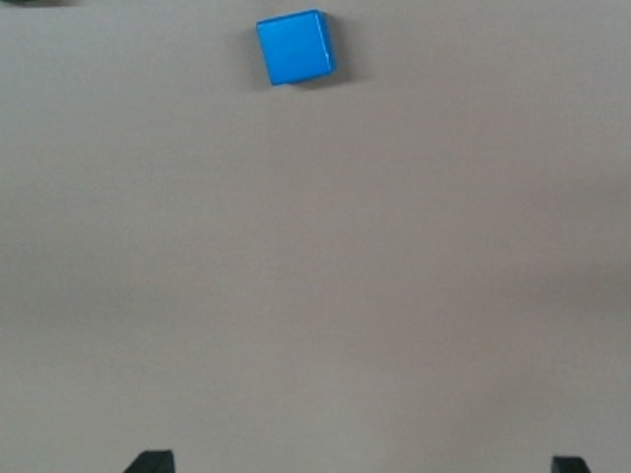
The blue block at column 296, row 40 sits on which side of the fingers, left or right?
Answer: left
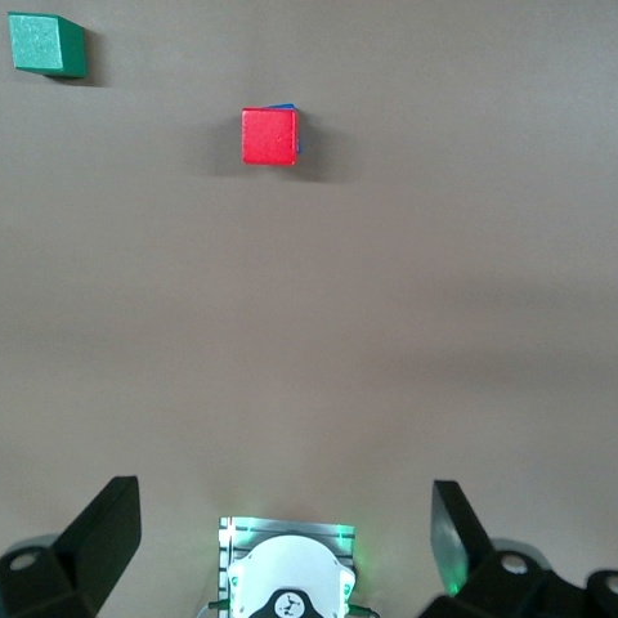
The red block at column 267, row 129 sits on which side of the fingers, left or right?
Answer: left
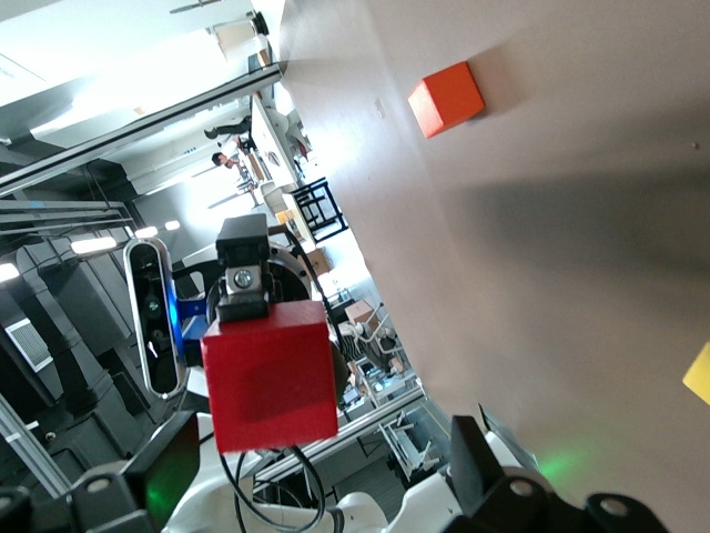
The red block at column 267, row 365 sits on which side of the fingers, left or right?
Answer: left
